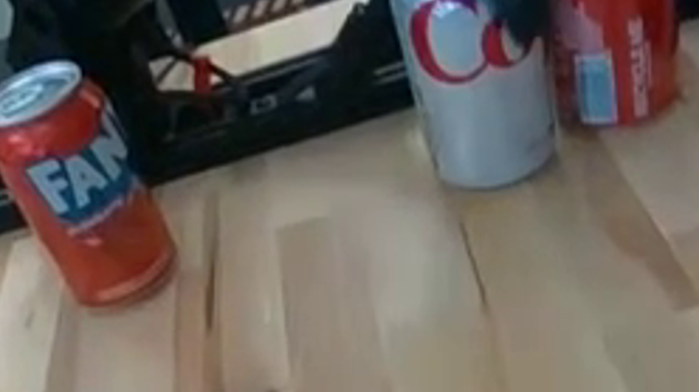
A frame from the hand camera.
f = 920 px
the red can at [60, 162] camera depth:
44cm.
est. length of the red can at [60, 162]:
13cm.
true width of the red can at [60, 162]:
6cm.
